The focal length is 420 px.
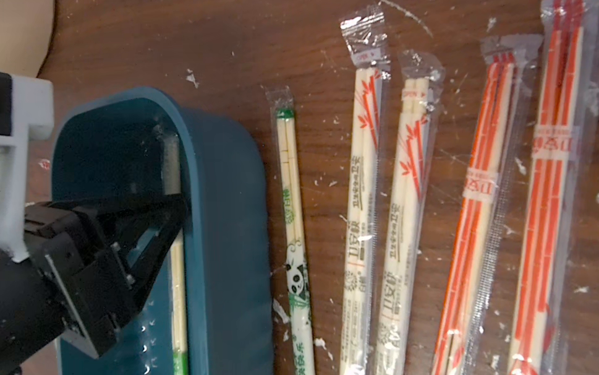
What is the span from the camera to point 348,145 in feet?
0.723

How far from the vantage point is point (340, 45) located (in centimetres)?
22.3

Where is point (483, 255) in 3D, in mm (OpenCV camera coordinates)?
(75, 26, 182)

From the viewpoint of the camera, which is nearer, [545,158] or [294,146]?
[545,158]

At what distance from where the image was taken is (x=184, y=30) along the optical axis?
29.7cm

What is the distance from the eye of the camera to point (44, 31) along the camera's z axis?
0.402 metres

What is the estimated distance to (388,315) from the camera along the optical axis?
205mm

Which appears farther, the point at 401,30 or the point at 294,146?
the point at 294,146

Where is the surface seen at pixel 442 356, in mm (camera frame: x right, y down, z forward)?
(62, 69, 192)

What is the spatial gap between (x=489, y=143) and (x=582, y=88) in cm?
3.4

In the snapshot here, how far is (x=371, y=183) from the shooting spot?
0.209 m

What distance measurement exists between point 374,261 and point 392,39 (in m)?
0.101

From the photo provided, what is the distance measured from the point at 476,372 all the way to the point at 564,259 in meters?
0.057

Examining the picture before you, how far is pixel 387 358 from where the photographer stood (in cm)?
20.5

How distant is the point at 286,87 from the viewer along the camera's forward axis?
0.243 m

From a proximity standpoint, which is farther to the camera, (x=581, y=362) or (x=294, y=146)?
(x=294, y=146)

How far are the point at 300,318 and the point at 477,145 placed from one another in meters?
0.124

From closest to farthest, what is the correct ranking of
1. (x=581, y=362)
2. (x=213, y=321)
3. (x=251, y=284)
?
(x=581, y=362) < (x=213, y=321) < (x=251, y=284)

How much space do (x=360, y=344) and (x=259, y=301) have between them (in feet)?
0.192

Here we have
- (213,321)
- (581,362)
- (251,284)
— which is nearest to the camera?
(581,362)

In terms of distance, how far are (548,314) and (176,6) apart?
28.5cm

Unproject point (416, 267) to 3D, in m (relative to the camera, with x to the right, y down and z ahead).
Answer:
(0.054, 0.035, 0.204)

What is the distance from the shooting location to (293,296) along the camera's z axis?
238 millimetres
